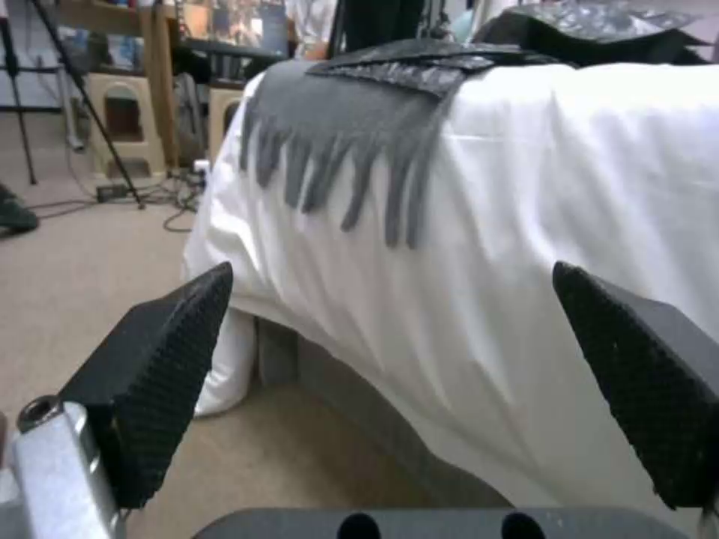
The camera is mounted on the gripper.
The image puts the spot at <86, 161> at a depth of 82.1 inches.
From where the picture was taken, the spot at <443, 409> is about 13.9 inches away.
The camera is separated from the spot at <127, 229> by 57.4 inches.
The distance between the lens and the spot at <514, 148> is 11.3 inches.
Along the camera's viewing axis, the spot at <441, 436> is 14.5 inches out.
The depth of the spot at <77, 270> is 45.8 inches.
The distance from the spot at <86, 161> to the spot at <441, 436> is 96.8 inches.
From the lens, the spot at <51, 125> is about 103.6 inches away.
